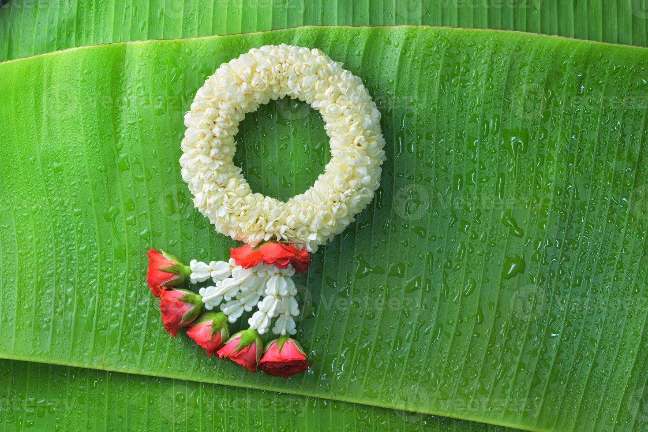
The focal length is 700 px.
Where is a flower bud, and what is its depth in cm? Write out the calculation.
Position in the image: (271, 256)
Edges: (229, 253), (309, 258)
Apparent size = sqrt((309 - 229)^2 + (258 - 253)^2) = 80 px
Real size ≈ 4.4 cm
Depth = focal length * real size / apparent size = 700 * 4.4 / 80 = 38.5 cm
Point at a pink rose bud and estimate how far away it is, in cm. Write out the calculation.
Position in the image: (284, 358)
Edges: (259, 360), (305, 356)
Apparent size = sqrt((305 - 259)^2 + (360 - 356)^2) = 46 px
Real size ≈ 2.6 cm
Depth = focal length * real size / apparent size = 700 * 2.6 / 46 = 39.6 cm
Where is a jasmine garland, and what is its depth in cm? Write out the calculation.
Position in the image: (258, 91)
Edges: (182, 172), (378, 124)
Apparent size = sqrt((378 - 182)^2 + (172 - 124)^2) = 202 px
Real size ≈ 11.3 cm
Depth = focal length * real size / apparent size = 700 * 11.3 / 202 = 39.2 cm
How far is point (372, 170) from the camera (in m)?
0.392
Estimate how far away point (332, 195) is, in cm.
38.6
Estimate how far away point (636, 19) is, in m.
0.426
